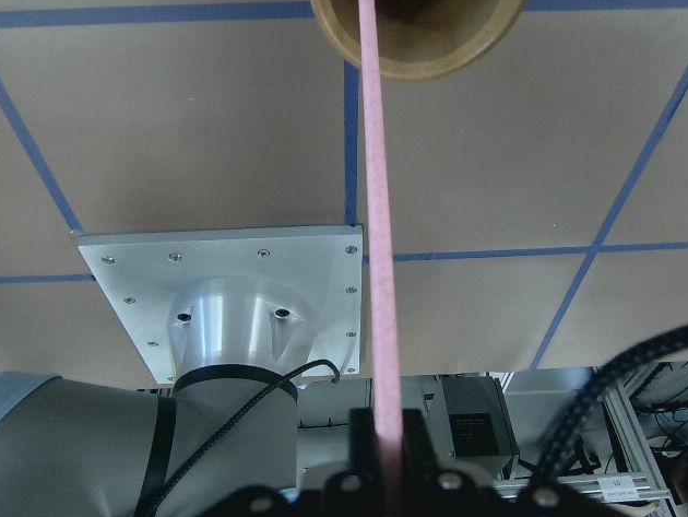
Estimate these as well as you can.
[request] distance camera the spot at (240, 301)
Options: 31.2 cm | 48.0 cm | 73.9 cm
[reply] 48.0 cm
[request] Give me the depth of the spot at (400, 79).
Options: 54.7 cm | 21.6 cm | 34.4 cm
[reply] 21.6 cm
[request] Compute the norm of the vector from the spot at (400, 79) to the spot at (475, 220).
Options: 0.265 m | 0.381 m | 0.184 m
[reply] 0.265 m
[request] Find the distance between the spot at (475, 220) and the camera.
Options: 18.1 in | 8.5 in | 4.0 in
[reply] 18.1 in
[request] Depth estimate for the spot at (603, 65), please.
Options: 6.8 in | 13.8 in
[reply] 13.8 in
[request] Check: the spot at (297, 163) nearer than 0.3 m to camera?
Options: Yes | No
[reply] No
